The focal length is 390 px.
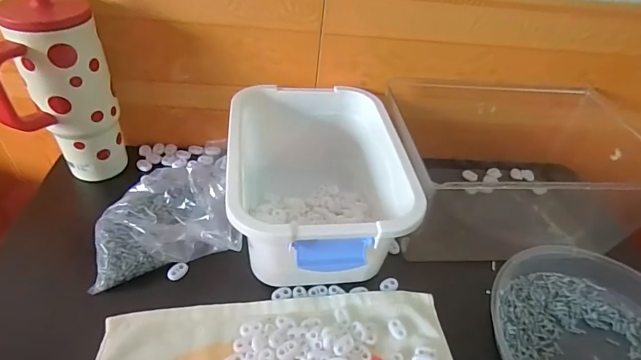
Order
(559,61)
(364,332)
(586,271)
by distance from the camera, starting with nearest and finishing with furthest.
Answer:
(364,332) → (586,271) → (559,61)

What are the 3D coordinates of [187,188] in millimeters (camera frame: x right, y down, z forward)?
(-149, 9, 436)

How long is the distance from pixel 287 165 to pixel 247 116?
0.100 meters

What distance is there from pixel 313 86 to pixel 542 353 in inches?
16.30

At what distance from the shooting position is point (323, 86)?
0.540m

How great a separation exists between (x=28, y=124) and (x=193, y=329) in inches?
11.40

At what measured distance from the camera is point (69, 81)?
1.370 ft

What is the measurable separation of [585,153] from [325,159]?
437 millimetres

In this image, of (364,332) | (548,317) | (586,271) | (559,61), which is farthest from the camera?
(559,61)

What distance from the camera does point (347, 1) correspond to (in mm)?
468

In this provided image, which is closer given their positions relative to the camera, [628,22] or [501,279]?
[501,279]

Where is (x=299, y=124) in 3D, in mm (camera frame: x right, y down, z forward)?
(-29, -76, 537)

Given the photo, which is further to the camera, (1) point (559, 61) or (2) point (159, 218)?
(1) point (559, 61)

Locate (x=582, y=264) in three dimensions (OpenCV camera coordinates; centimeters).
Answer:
(32.3, 10.4, 47.7)

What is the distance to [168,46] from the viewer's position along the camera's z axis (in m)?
0.477

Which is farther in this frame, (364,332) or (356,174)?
(356,174)

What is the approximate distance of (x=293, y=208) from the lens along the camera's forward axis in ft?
1.620

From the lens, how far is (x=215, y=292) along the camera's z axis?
0.421 m

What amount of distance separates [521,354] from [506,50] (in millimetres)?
372

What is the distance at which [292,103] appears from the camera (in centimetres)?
52.0

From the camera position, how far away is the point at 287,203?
502 mm

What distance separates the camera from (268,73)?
522 mm

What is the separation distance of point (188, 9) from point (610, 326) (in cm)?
59.9
